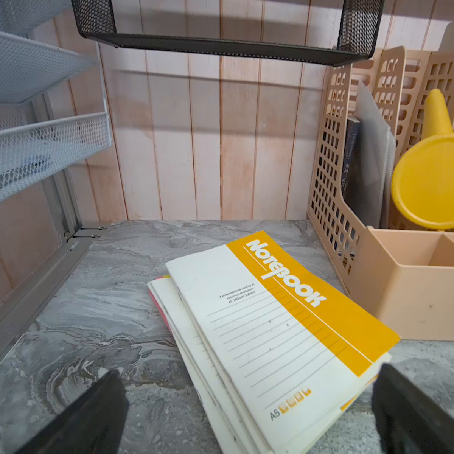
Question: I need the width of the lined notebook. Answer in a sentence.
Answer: The estimated width of the lined notebook is 20.0 centimetres.

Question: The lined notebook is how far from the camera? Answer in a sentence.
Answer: The distance from the camera to the lined notebook comes out to 20.9 centimetres.

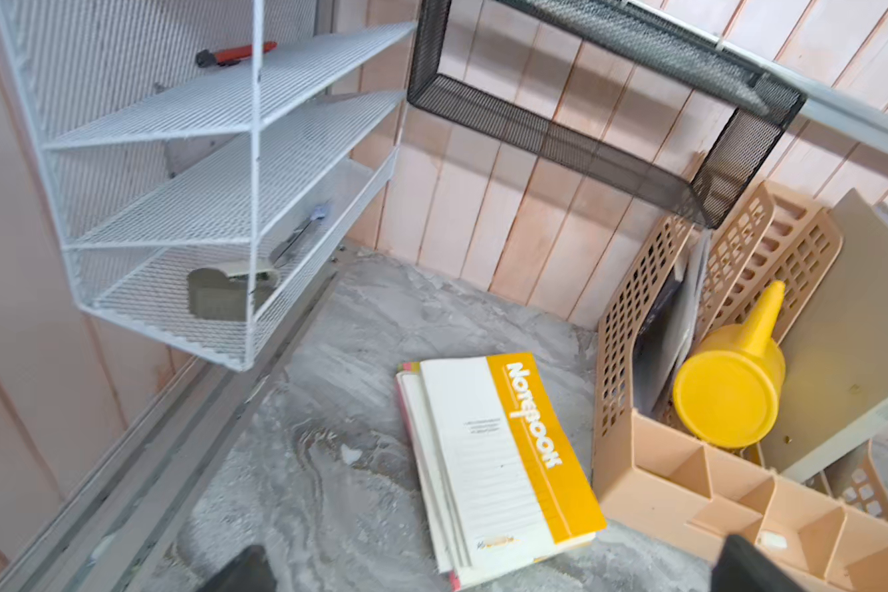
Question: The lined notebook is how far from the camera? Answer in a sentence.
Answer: The distance from the camera to the lined notebook comes out to 40.3 centimetres.

